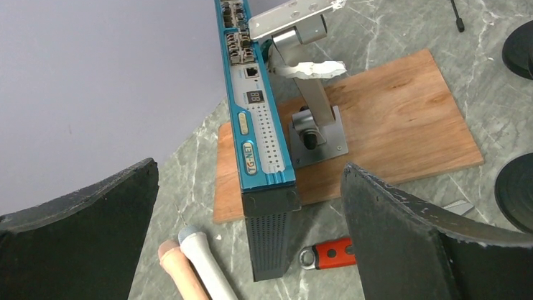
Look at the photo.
In reach or out of reach: with a 20cm straight-line reach from the fingertips, is the round-foot stand at pixel 532,178 within reach? True or false?
False

With the white microphone at pixel 192,237 as reference, answer right or left: where is the round-foot stand at pixel 532,178 in the image?
Right

Would the fingertips stop short of the white microphone at pixel 192,237 with the gripper advancing 5cm? True or false?
True

Say whether the round-foot stand at pixel 532,178 appears up or down from the white microphone at pixel 192,237 in the image.
Up

